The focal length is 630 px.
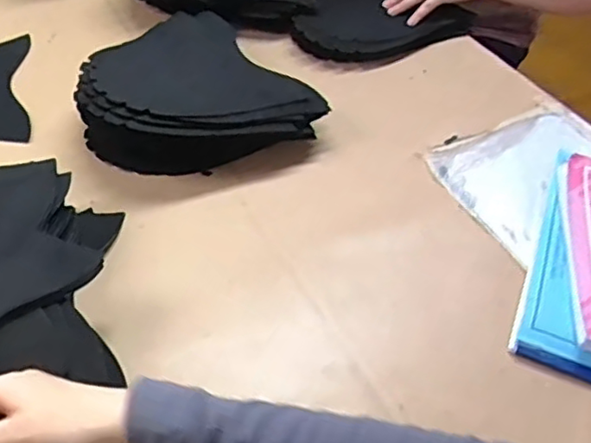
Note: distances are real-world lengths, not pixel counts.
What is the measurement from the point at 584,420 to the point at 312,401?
23.8 cm

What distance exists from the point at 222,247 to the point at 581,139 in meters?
0.475

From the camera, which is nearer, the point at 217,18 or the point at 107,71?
the point at 107,71

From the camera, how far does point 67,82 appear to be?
0.859 m

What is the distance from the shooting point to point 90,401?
43.8cm

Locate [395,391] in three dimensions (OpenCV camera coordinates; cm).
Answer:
(8.8, 15.6, 62.6)

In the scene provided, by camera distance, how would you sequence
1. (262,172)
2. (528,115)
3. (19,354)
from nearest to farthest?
(19,354)
(262,172)
(528,115)

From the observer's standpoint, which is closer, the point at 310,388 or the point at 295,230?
the point at 310,388

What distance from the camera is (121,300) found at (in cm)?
65.1

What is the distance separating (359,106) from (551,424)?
439 mm

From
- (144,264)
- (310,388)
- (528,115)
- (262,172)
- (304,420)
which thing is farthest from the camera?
(528,115)

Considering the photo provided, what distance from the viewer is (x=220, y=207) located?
758mm

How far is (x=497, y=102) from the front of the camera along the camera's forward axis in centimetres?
89.8

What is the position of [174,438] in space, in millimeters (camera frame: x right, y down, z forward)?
(-80, 141, 416)

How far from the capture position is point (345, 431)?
1.465 feet

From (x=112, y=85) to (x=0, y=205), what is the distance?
8.40 inches

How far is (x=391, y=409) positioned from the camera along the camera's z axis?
614mm

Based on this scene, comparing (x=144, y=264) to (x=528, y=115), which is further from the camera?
(x=528, y=115)

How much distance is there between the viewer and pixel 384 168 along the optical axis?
0.821 m

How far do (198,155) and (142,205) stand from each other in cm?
9.3

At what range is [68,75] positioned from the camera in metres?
0.877

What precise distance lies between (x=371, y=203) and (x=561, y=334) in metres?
0.235

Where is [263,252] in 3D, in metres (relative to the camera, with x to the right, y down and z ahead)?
(-0.037, 0.034, 0.714)
